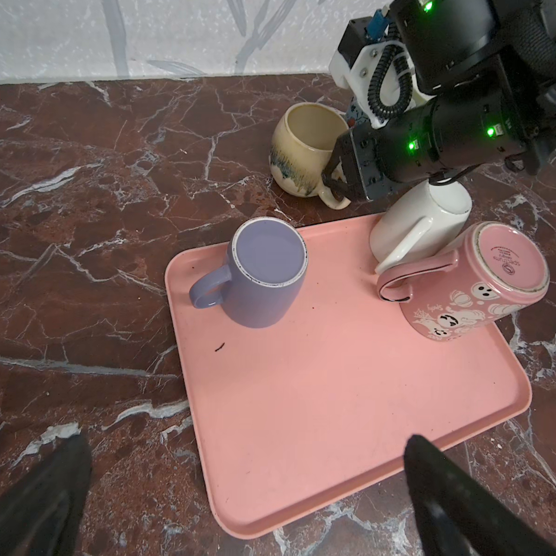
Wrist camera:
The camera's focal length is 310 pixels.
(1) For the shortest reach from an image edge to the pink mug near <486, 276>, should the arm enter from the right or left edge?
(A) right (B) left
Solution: (A) right
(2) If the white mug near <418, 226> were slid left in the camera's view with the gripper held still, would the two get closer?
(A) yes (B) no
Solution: (A) yes
